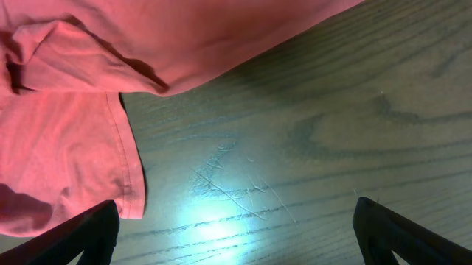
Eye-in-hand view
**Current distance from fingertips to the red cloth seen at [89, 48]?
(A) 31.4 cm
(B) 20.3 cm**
(B)

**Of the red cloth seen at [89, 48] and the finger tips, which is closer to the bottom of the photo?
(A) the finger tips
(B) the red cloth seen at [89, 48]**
(A)

